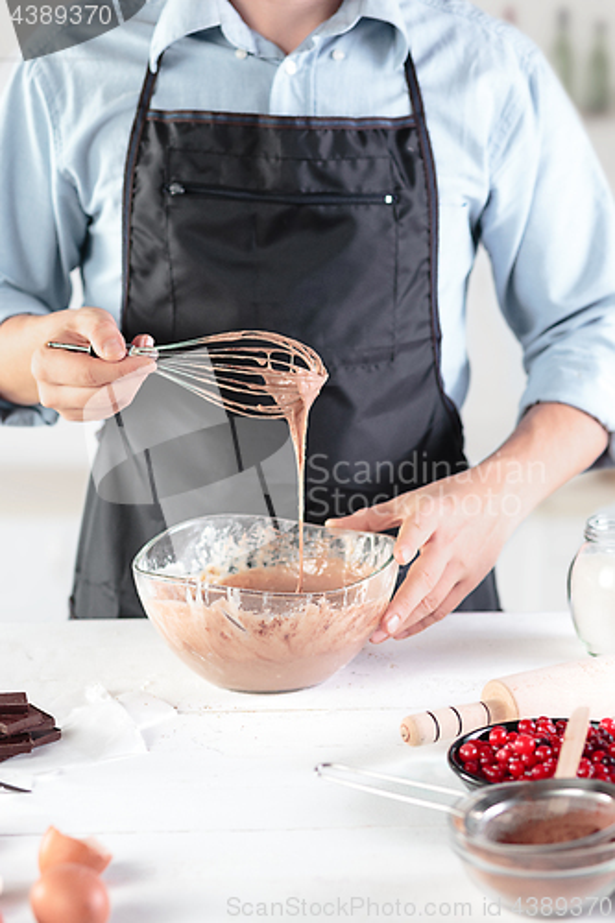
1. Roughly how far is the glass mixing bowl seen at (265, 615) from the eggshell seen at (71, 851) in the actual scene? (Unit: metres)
approx 0.248 metres
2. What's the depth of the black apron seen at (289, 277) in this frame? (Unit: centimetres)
Looks like 125.2 centimetres.
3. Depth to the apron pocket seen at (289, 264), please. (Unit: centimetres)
Estimated at 125.2 centimetres.
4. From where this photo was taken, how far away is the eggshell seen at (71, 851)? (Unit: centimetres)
The depth is 84.2 centimetres.
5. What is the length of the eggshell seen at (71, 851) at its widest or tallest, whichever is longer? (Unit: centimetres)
Roughly 4.5 centimetres.
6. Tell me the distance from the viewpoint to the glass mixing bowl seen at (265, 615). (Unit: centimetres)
About 102.1 centimetres.
